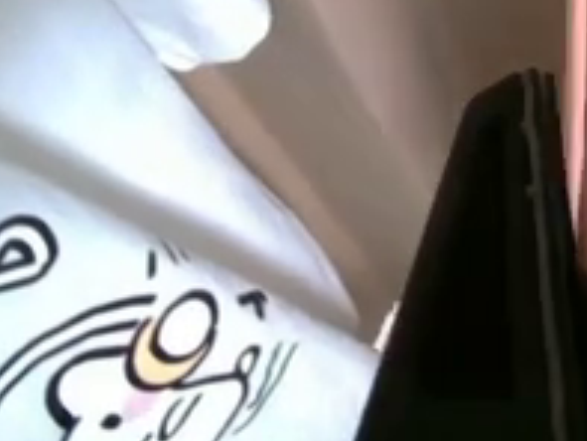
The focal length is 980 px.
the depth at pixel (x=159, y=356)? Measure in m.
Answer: about 0.455 m
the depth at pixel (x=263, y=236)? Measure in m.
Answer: about 0.585 m
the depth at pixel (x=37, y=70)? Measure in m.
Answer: about 0.364 m
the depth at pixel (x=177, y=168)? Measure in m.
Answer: about 0.458 m
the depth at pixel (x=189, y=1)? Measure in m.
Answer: about 0.448 m
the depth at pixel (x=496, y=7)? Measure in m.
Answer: about 0.671 m
